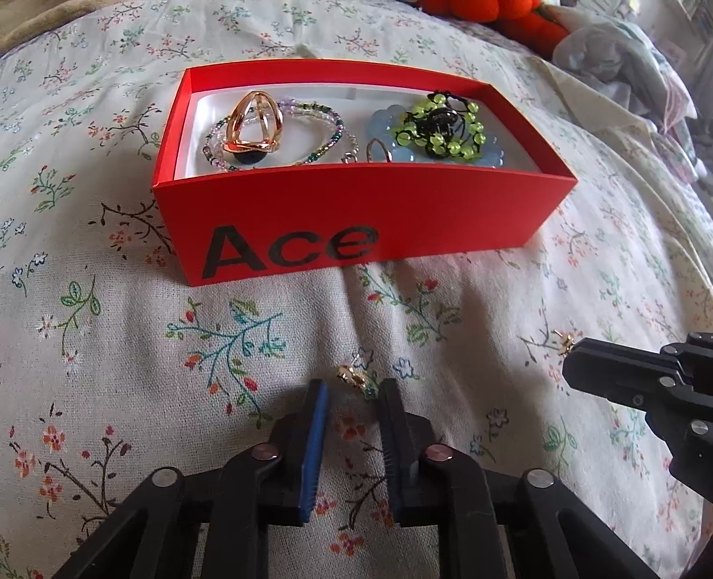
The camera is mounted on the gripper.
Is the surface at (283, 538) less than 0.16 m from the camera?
Yep

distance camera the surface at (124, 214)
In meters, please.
Approx. 0.126 m

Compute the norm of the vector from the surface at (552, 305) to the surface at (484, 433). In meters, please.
Approx. 0.088 m

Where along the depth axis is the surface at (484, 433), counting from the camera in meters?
Approx. 0.120 m

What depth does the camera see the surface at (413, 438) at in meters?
Approx. 0.087 m

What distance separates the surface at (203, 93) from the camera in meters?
Approx. 0.126 m

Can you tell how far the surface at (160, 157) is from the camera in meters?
Approx. 0.084 m

